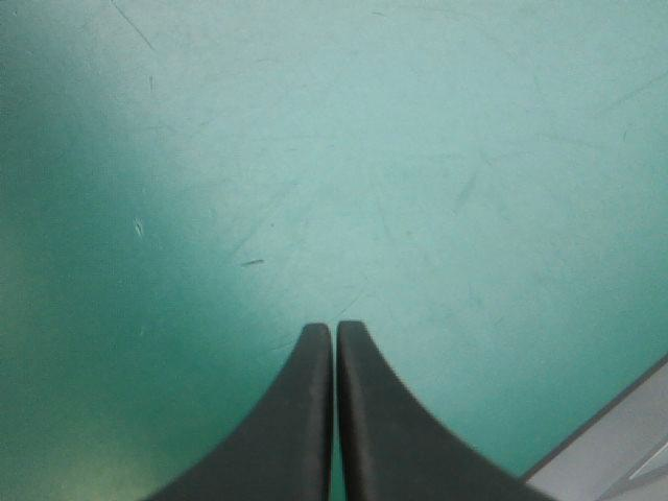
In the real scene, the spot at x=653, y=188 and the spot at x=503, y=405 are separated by 4.7in, point to point.
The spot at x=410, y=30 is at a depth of 10.0in.
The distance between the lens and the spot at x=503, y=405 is 8.2in.
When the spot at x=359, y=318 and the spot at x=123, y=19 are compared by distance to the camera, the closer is the spot at x=359, y=318.
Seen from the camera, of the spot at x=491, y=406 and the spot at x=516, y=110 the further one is the spot at x=516, y=110.
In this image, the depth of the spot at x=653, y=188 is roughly 9.2in.
